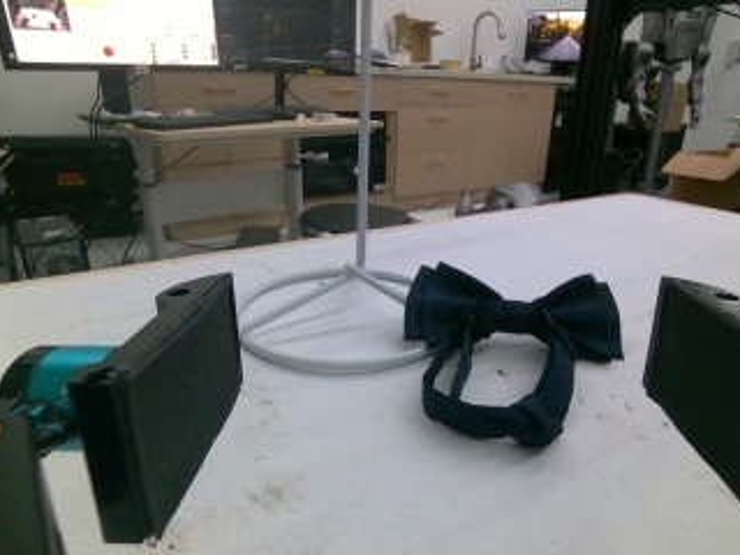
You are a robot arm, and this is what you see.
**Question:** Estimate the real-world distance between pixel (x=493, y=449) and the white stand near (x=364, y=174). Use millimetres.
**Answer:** Estimated: 164 mm.

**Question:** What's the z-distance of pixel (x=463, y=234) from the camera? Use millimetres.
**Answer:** It's roughly 482 mm from the lens.

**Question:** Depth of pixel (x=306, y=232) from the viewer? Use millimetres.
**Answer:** Its depth is about 1347 mm.

